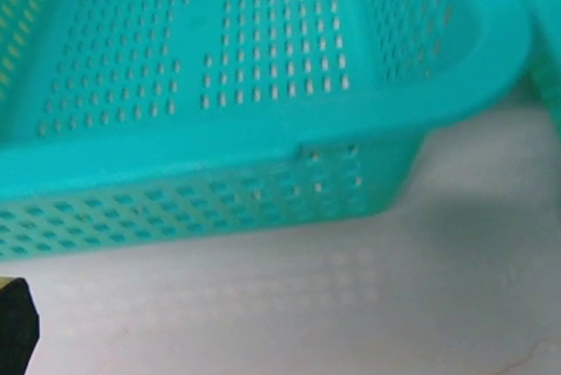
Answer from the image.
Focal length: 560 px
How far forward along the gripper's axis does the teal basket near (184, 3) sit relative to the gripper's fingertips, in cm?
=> 26.4 centimetres
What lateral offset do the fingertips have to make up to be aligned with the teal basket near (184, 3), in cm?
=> left 7.3 centimetres
